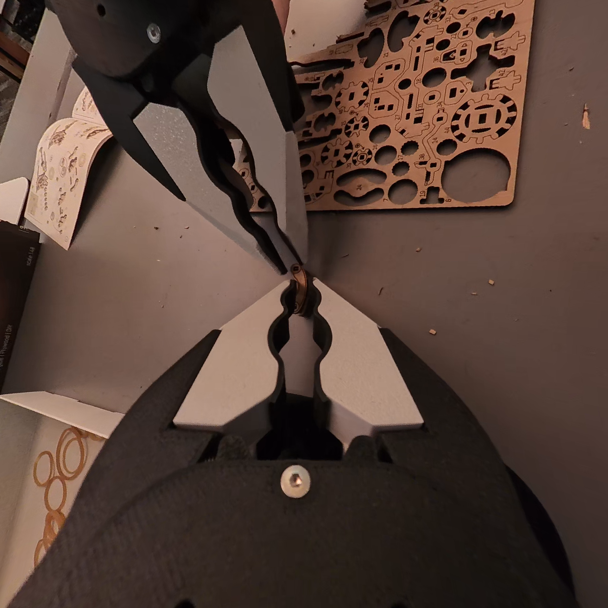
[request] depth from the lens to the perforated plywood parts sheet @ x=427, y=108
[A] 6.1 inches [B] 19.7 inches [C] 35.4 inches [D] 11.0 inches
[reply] [A]
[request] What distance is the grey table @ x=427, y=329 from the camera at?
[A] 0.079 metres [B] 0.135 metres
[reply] [B]
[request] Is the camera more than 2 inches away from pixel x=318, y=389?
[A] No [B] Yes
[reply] [B]
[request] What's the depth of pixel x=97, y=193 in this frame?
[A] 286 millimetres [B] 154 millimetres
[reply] [A]
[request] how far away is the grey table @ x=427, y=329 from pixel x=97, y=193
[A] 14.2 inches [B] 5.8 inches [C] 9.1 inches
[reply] [A]
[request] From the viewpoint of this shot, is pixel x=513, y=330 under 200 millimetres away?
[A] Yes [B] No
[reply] [A]
